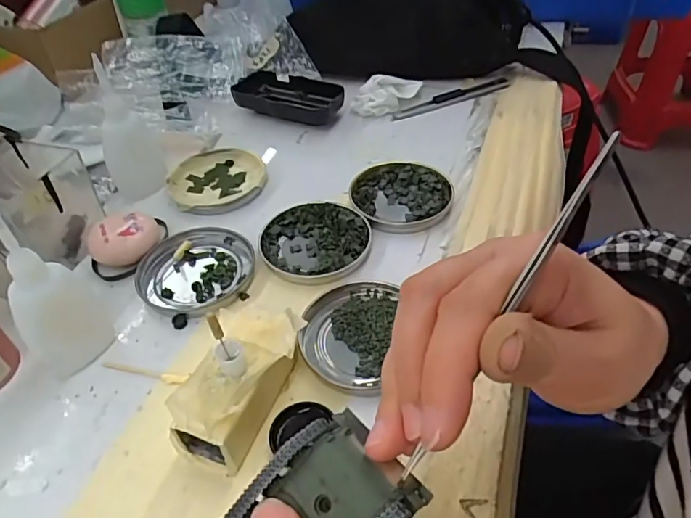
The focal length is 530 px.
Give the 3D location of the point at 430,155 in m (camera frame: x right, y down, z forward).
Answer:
(0.074, -0.091, 0.464)

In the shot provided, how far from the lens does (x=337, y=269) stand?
35.6 centimetres

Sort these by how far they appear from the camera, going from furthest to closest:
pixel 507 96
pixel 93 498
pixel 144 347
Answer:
1. pixel 507 96
2. pixel 144 347
3. pixel 93 498

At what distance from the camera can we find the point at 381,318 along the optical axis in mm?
323

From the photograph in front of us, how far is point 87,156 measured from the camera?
1.621ft

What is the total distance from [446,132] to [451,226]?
14.1 cm

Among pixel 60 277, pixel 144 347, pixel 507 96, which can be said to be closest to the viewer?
pixel 60 277

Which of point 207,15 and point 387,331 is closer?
point 387,331

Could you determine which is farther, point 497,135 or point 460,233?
point 497,135

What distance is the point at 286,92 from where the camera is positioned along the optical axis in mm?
542

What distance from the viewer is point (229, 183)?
44.7 centimetres

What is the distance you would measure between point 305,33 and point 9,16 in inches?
13.25

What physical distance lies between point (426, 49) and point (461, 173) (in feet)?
0.550

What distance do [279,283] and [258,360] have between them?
3.62 inches

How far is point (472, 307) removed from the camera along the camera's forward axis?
165 mm

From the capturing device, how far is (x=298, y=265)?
36.7 cm

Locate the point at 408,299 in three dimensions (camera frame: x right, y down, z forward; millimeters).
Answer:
(21, 14, 177)

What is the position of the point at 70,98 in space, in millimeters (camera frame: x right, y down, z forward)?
(-293, -171, 563)

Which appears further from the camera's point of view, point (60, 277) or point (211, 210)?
point (211, 210)

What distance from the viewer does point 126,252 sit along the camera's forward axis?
37.5cm

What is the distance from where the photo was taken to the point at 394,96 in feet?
1.688

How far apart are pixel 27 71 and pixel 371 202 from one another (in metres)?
0.350

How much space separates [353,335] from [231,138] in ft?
0.914
